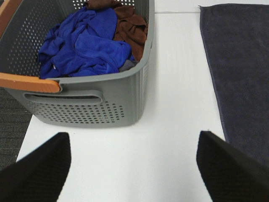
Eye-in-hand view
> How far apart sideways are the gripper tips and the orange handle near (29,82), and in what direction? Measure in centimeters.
Left 13.4 centimeters
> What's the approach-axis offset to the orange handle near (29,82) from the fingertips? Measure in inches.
6.4 inches
